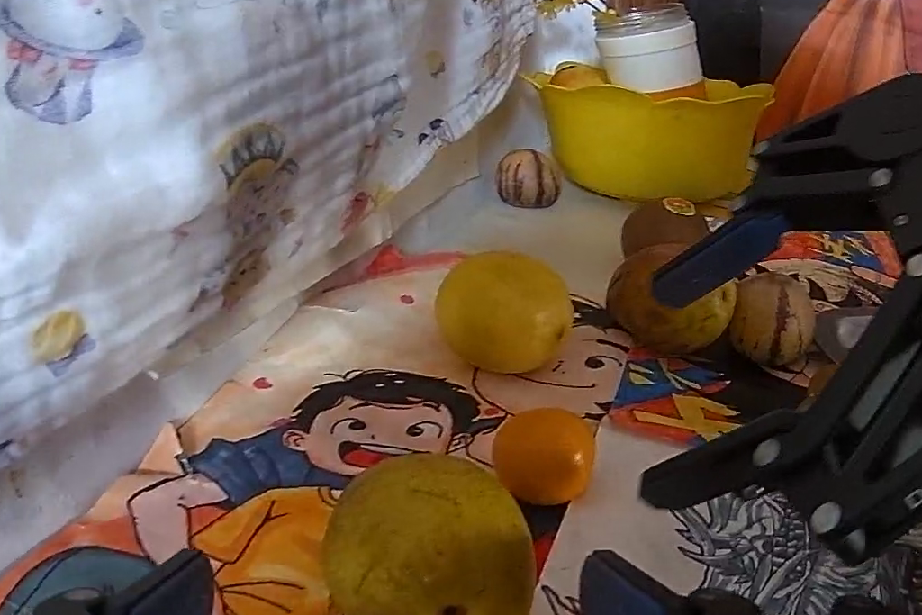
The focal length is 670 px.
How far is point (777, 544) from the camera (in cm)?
19.1
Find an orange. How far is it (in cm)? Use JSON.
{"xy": [542, 453], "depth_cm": 21.2}
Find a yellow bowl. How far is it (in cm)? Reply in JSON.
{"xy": [622, 144], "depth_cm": 45.7}
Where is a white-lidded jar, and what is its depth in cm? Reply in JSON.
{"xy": [647, 46], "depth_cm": 42.9}
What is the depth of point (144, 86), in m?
0.144
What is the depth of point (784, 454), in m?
0.142
